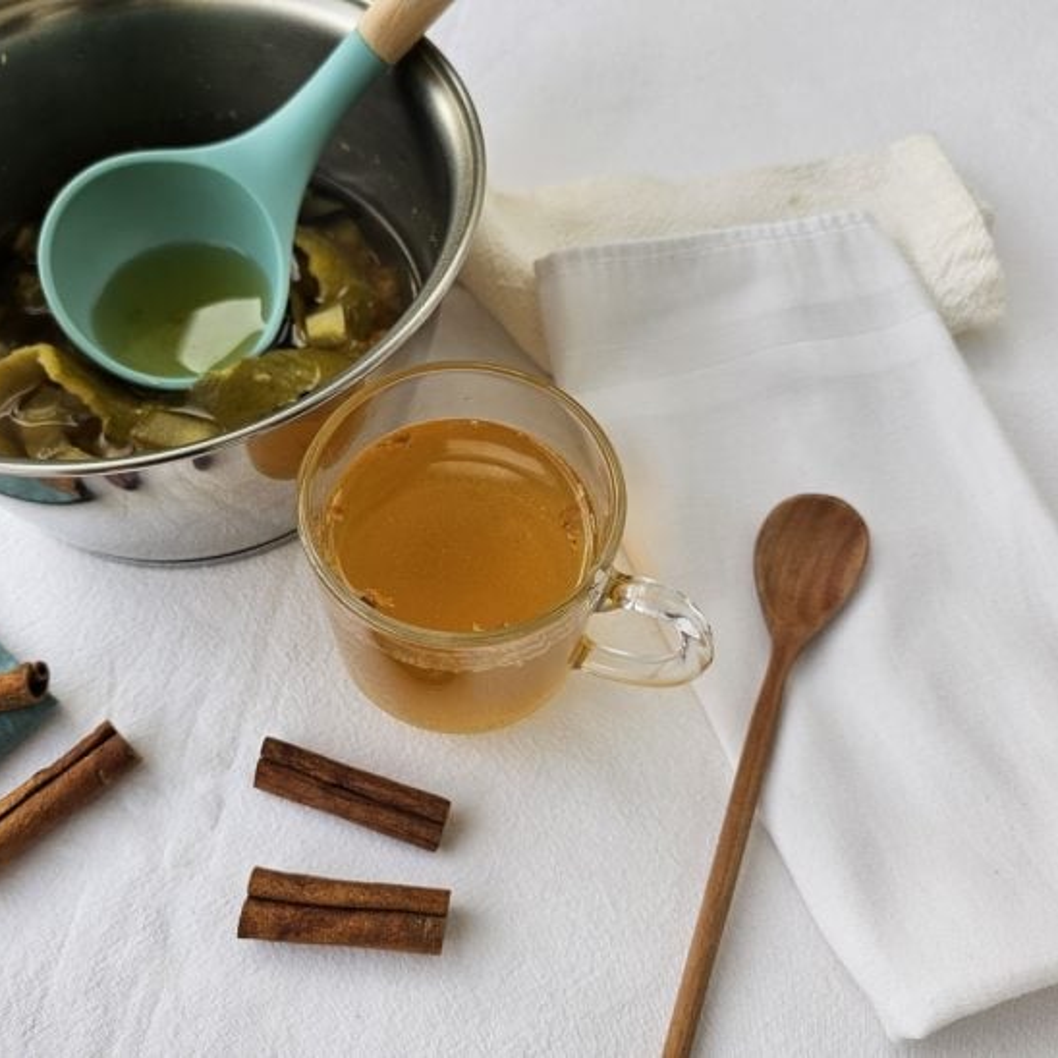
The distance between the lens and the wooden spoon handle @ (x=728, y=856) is 527 mm.
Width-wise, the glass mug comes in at 99 mm.
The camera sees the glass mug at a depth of 526 mm.
